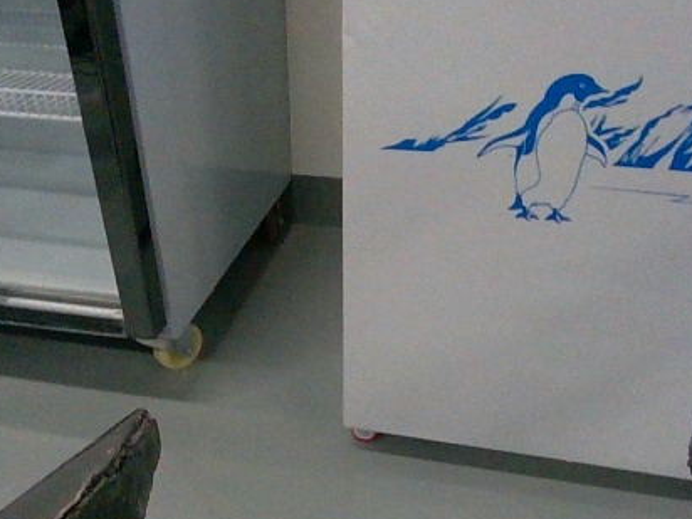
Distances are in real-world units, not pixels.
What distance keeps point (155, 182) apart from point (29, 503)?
2.319 feet

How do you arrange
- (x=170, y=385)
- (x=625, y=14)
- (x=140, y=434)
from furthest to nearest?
(x=170, y=385) > (x=625, y=14) > (x=140, y=434)

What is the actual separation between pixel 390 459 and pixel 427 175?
373 mm

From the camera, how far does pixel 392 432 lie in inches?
28.78

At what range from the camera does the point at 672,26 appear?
0.495 m

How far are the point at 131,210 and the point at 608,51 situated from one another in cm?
48.9

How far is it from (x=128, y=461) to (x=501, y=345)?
583 millimetres

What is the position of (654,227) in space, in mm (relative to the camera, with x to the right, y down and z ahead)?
(257, -26, 552)

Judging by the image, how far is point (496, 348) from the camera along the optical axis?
643 millimetres

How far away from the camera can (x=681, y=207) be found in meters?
0.540

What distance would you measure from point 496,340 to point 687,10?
0.317 m

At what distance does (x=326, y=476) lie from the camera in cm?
78.0

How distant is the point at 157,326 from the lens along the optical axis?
2.608 ft

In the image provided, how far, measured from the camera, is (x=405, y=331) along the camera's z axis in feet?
2.191

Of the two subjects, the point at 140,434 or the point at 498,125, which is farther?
the point at 498,125

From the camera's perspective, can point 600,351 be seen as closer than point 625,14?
No

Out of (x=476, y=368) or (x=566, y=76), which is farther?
(x=476, y=368)

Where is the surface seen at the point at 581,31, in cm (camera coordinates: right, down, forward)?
(17.9, -17.3, 51.2)

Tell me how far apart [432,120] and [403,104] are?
0.089 feet

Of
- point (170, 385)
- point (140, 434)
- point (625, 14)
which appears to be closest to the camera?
point (140, 434)

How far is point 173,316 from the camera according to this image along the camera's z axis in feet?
2.696

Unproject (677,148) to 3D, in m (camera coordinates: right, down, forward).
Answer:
(0.261, -0.087, 0.523)

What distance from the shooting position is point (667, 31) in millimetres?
497
